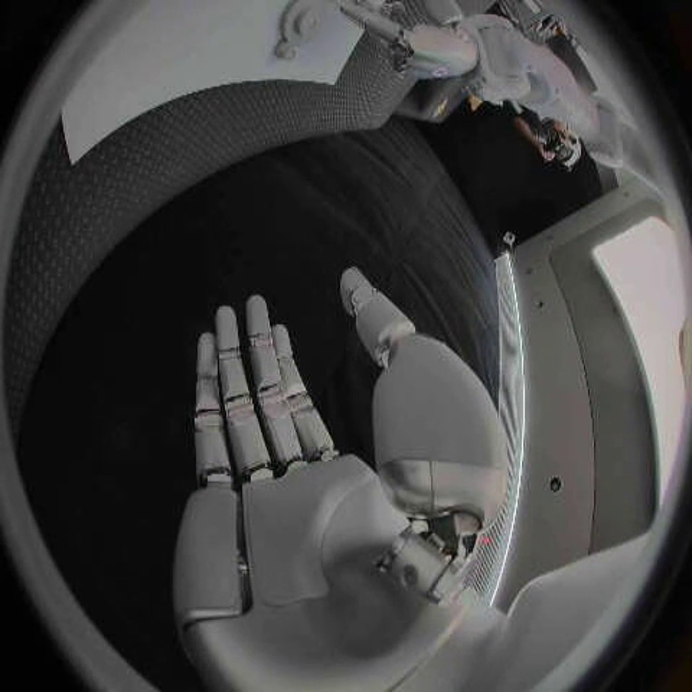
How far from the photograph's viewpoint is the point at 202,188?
0.648 feet

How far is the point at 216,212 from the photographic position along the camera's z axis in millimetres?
216

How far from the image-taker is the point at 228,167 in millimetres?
221

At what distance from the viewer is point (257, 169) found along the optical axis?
0.26 metres

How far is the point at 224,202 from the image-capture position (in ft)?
0.73

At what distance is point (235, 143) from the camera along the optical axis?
19.4 cm
